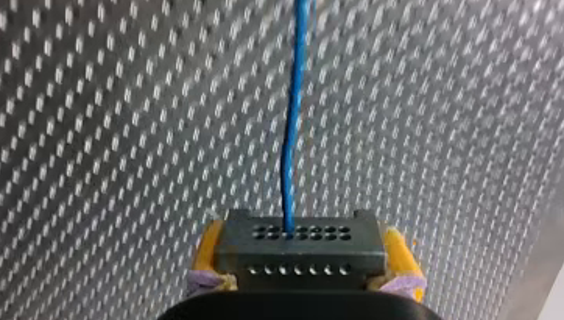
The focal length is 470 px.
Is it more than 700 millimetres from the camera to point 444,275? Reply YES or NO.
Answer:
NO
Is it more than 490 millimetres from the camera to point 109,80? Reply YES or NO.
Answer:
NO
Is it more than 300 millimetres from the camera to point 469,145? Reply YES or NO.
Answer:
YES
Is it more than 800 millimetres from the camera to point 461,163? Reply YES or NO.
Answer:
NO
